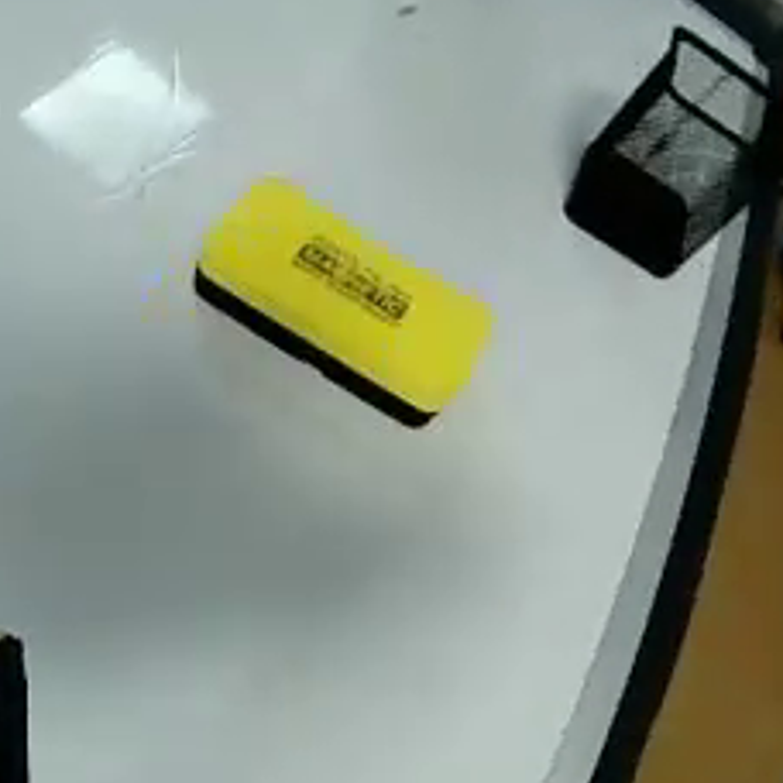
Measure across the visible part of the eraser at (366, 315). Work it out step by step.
Actual span ≈ 11.1 cm
Edge pixels: (215, 223), (470, 379)
Span in pixels = √((470 − 215)² + (379 − 223)²) = 299 px
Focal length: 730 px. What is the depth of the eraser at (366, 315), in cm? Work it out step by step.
Depth = focal length × actual span ÷ span in pixels = 730 × 11.1 ÷ 299 = 27.1 cm
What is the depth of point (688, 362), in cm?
35.9
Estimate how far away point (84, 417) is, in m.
0.229
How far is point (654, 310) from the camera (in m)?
0.367
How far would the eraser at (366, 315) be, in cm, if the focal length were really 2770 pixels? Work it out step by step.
Depth = focal length × actual span ÷ span in pixels = 2770 × 11.1 ÷ 299 = 102.8 cm
